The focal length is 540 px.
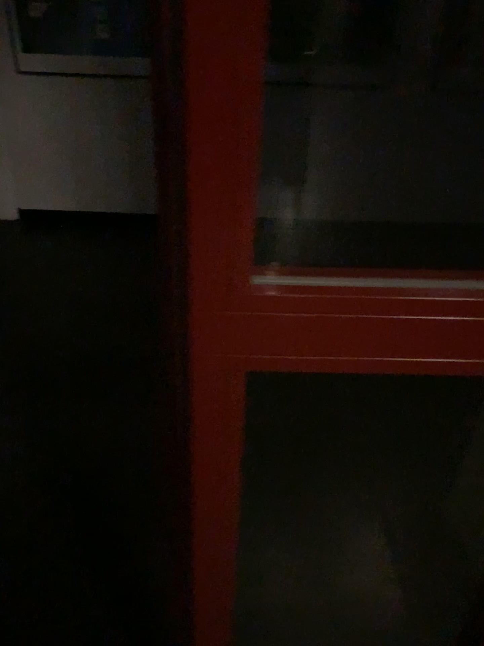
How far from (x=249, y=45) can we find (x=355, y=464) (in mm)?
1591

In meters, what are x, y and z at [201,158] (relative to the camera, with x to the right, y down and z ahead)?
(-0.03, -0.12, 0.43)

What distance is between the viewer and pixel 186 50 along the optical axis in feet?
1.28

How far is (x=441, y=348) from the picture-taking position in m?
0.53

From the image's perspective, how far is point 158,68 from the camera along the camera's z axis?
46 cm

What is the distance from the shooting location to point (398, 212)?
330 centimetres

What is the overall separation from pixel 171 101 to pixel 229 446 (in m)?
0.36

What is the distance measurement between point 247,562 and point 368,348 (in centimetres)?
113

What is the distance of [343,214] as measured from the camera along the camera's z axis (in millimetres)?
3291

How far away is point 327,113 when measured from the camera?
299 cm

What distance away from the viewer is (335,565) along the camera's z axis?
146cm

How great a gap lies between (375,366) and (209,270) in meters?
0.20

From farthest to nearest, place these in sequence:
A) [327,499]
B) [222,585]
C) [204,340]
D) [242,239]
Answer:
1. [327,499]
2. [222,585]
3. [204,340]
4. [242,239]

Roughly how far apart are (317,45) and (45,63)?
143 centimetres

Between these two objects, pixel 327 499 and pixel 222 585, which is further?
pixel 327 499

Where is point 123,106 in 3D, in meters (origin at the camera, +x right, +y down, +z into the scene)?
(-0.65, -1.15, 2.94)

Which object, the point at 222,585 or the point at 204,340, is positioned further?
the point at 222,585

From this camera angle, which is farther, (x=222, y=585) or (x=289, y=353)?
(x=222, y=585)

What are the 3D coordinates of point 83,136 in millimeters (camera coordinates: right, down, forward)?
(-894, -1018, 3035)

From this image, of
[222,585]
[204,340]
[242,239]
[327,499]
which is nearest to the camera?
[242,239]

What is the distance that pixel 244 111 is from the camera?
40 centimetres

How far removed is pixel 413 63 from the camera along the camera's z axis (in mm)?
2859

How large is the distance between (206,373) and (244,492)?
48.9 inches
